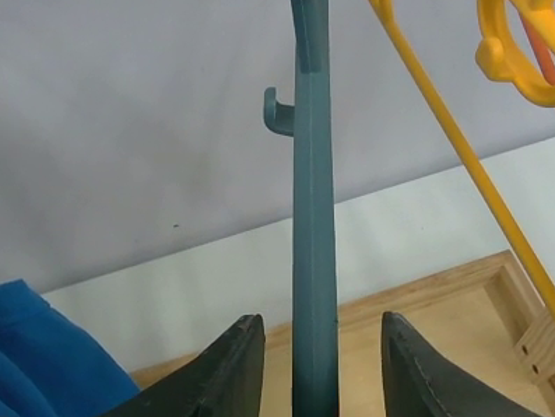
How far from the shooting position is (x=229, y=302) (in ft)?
2.19

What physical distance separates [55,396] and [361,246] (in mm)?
439

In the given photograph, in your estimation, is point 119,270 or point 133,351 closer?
point 133,351

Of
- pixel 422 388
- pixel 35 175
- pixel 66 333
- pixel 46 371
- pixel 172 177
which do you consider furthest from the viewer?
pixel 172 177

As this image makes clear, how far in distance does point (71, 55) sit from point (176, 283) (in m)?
0.31

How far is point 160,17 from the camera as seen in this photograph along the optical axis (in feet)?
1.55

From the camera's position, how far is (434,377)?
0.09m

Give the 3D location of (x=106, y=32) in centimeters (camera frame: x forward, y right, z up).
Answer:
(47.1, -13.9, 14.3)

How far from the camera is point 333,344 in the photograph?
0.388 feet

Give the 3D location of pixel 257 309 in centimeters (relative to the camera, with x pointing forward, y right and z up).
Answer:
(65.7, -2.3, -12.3)

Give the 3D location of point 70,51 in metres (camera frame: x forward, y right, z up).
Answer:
(0.475, -0.170, 0.129)

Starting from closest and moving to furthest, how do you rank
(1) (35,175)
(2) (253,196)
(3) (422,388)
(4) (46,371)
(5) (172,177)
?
(3) (422,388) → (4) (46,371) → (1) (35,175) → (5) (172,177) → (2) (253,196)

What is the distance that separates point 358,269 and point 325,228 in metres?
0.56

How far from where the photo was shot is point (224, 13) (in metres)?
0.48

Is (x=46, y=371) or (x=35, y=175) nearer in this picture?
(x=46, y=371)

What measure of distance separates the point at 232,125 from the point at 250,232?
180 mm

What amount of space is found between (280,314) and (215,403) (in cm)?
57.5

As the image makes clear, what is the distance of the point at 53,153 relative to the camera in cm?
55.3

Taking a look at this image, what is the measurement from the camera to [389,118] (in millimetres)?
648

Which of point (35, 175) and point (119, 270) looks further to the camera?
point (119, 270)

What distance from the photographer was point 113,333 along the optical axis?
2.176ft

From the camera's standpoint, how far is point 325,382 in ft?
0.37

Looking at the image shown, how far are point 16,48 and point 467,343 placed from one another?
52.4cm
